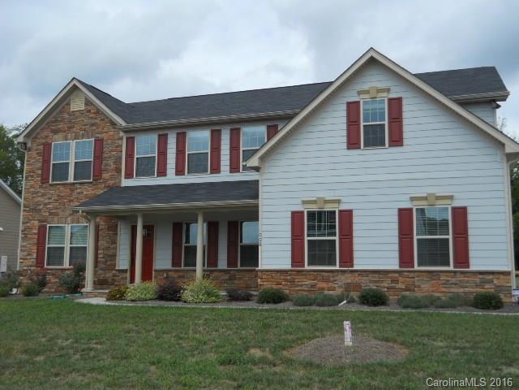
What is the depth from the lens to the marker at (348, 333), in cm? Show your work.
Edge pixels: (347, 320), (348, 346)
Real size parallel to the image plane ≈ 37.4 cm
Apparent size = √((348 - 347)² + (346 - 320)²) = 26 px
Focal length ≈ 560 px
Depth = focal length × real size / apparent size = 560 × 37.4 / 26 = 805.5 cm
